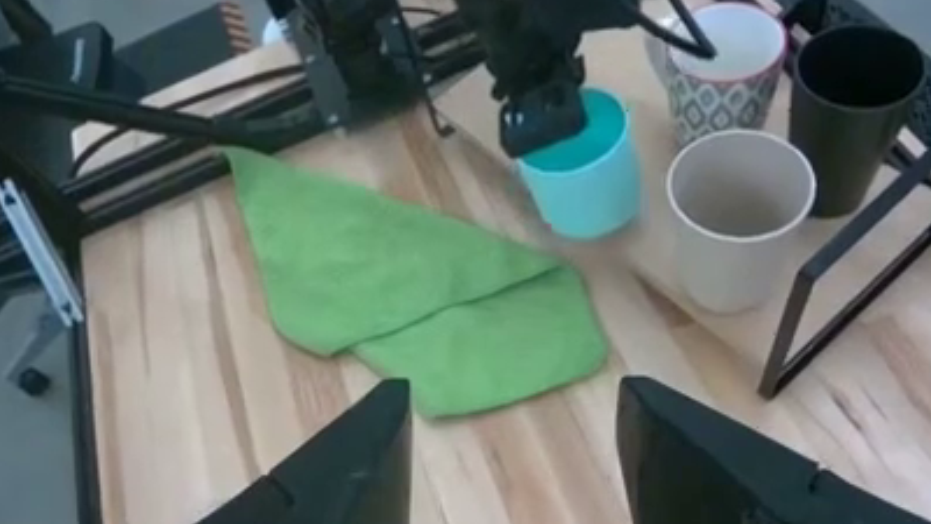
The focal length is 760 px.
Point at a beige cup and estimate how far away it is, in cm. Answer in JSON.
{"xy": [736, 213], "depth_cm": 52.0}
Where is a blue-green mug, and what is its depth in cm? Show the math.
Location: (583, 171)
Opposite edges: (545, 221), (632, 128)
Size in the image = √((632 - 545)² + (221 - 128)²) = 127 px
Actual size ≈ 9.6 cm
Distance = focal length · actual size / size in the image = 760 · 9.6 / 127 = 57.4 cm
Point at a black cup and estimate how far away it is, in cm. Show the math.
Location: (853, 89)
Opposite edges: (791, 93), (891, 143)
Size in the image = √((891 - 791)² + (143 - 93)²) = 112 px
Actual size ≈ 7.2 cm
Distance = focal length · actual size / size in the image = 760 · 7.2 / 112 = 48.9 cm
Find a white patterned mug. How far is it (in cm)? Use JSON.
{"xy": [722, 61], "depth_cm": 55.2}
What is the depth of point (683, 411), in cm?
9.1
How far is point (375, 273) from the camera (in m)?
0.696
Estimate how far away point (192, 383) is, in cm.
69.1
